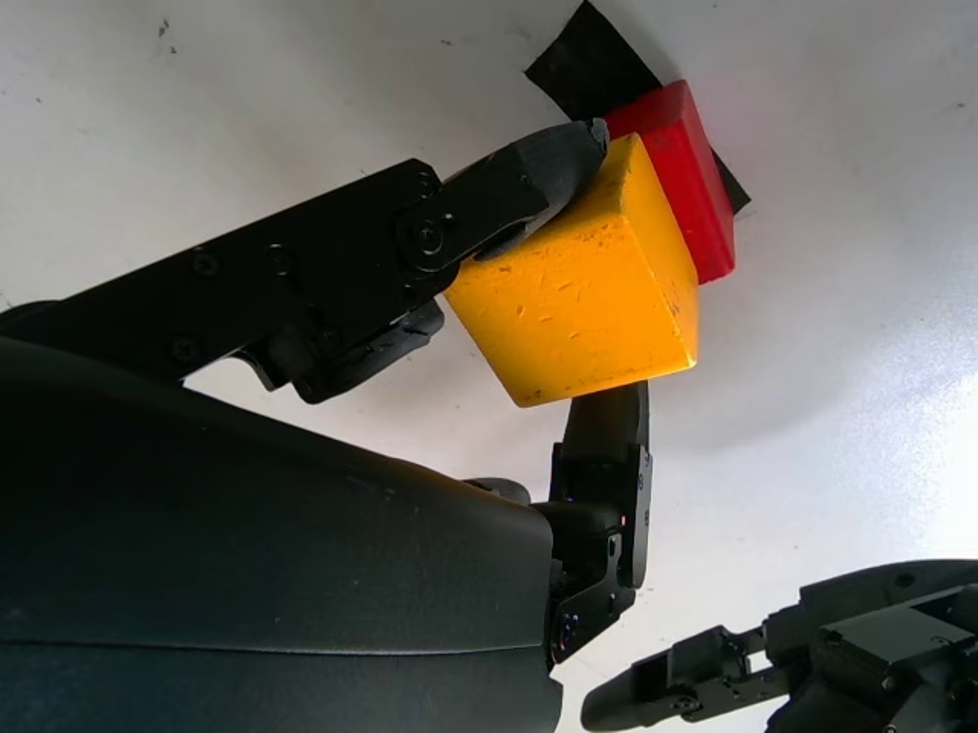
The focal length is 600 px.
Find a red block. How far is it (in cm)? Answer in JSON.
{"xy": [680, 176], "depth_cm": 15.7}
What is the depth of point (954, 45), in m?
0.165
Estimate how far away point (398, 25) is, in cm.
20.0
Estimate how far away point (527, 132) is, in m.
0.211
